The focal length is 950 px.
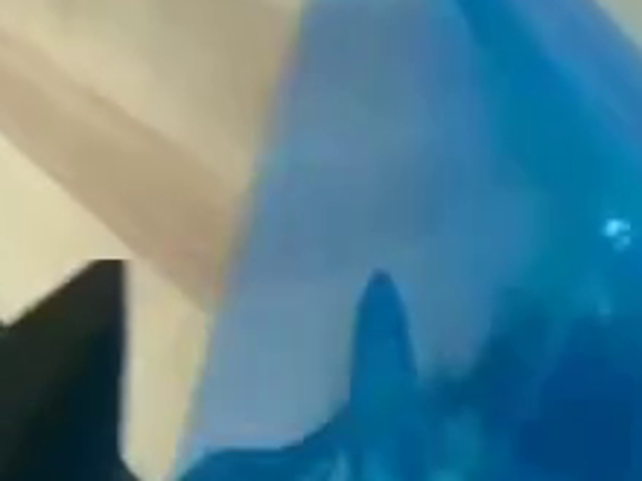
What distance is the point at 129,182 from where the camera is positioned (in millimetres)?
236

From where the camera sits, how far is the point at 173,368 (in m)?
0.239

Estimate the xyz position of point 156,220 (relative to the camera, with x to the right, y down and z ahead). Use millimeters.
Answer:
(-41, -5, 231)

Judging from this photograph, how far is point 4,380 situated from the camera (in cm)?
7.3

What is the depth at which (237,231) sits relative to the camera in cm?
21.2

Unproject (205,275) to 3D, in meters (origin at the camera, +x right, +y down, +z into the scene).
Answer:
(-0.028, 0.008, 0.224)

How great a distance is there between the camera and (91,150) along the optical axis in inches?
9.61

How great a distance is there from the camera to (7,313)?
297 mm

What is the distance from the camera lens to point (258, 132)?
199 millimetres

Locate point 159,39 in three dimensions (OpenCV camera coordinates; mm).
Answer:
(-38, -47, 216)

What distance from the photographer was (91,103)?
0.786 ft

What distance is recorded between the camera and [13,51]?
26.2 centimetres
